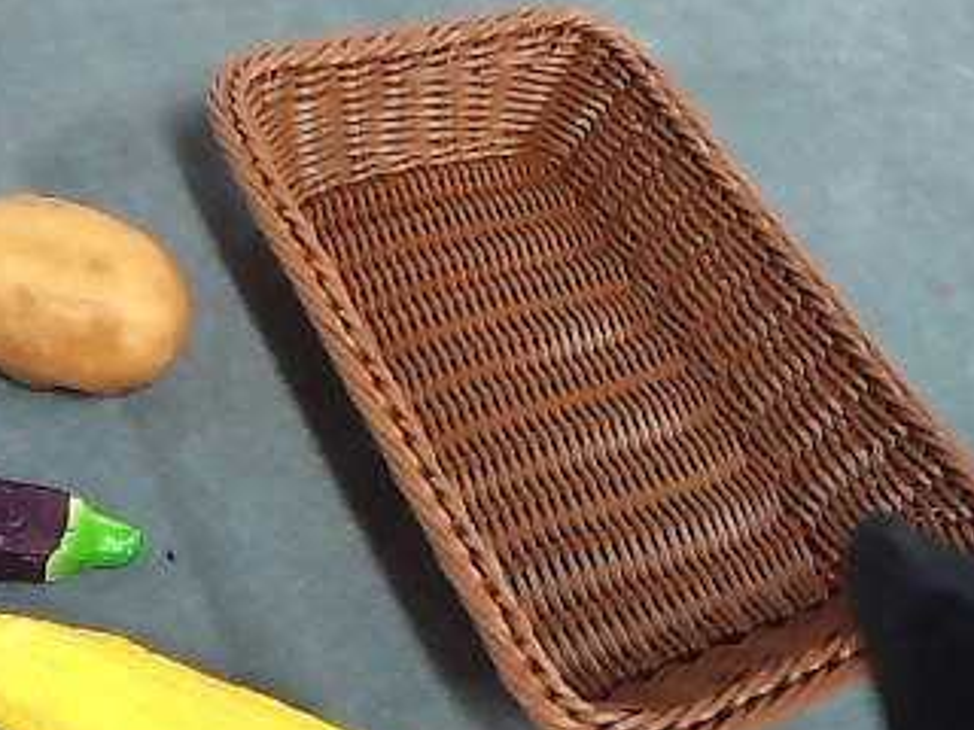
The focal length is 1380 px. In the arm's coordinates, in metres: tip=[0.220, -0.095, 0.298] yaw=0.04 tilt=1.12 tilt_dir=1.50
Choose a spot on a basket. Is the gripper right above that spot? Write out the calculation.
Basket: at (601, 357)
Spot straight below the gripper: below the picture
Offset right in the picture ≈ 0.146 m
Offset up in the picture ≈ 0.275 m
Picture right, in the arm's axes = (cos(yaw), sin(yaw)) = (cos(0.04), sin(0.04)) = (0.999, 0.040)
Picture up, in the arm's axes = (-sin(yaw), cos(yaw)) = (-0.040, 0.999)
Move = offset right · picture right + offset up · picture up = 0.146 · (0.999, 0.040) + 0.275 · (-0.040, 0.999) = (0.135, 0.281) m
Target = tip + move = (0.220, -0.095) + (0.135, 0.281) = (0.355, 0.186) m
Length of the move = √(0.135² + 0.281²) = 0.312 m
Lined up (within 0.02 m)? 0.312 ≥ 0.02, so no
